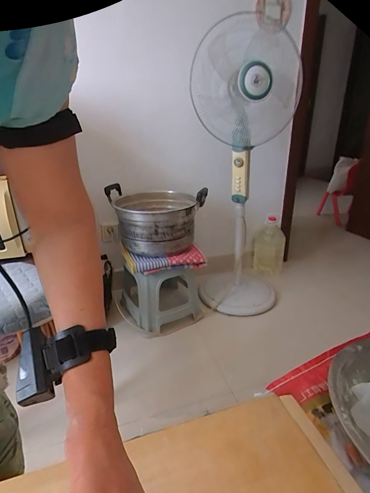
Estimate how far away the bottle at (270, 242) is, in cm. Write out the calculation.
Endpoints: (271, 215), (266, 276)
Real span ≈ 36.2 cm
Apparent span = √((271 − 266)² + (276 − 215)²) = 61 px
Focal length ≈ 290 px
Depth = focal length × real span / apparent span = 290 × 36.2 / 61 = 172.1 cm
